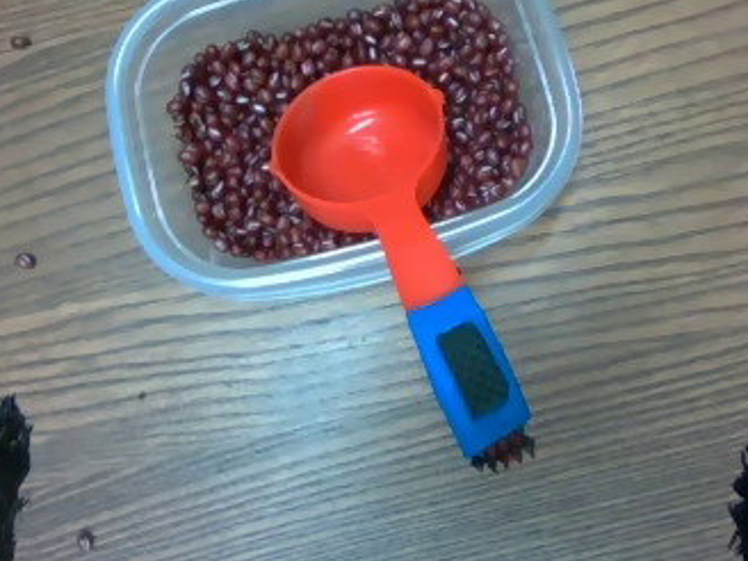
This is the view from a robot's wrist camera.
Check the distance from my fingertips to the red scoop seen at (361, 142). Answer: It's 204 mm.
How far left or right should I steer the arm to line up with the tub seen at (137, 142)? Answer: My estimate is 91 mm to the left.
Depth reading at the tub seen at (137, 142)? Answer: It's roughly 261 mm from the lens.
